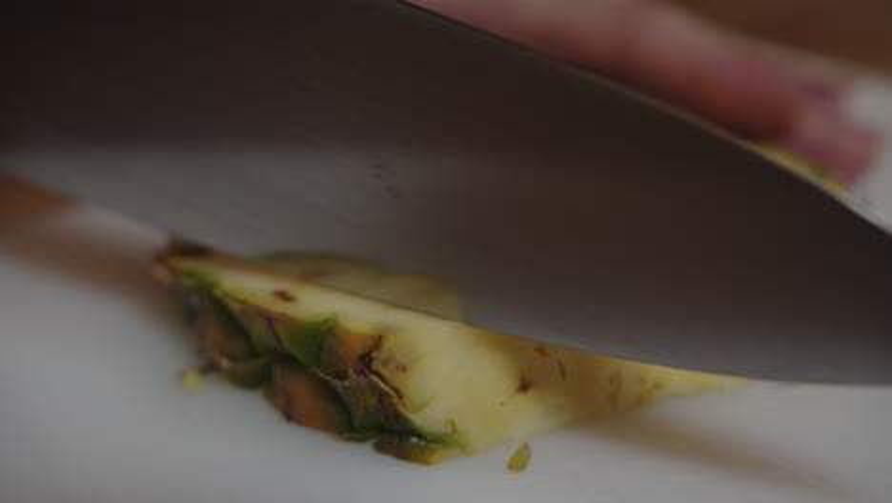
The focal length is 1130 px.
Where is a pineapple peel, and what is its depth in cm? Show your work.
Position in the image: (397, 359)
Edge pixels: (157, 273), (740, 382)
Size in pixels = sqrt((740 - 157)^2 + (382 - 273)^2) = 593 px
Actual size: about 9.5 cm
Distance from the camera = focal length * actual size / size in pixels = 1130 * 9.5 / 593 = 18.1 cm
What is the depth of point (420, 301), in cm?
18.0
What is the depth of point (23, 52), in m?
0.205
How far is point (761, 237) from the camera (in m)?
0.162
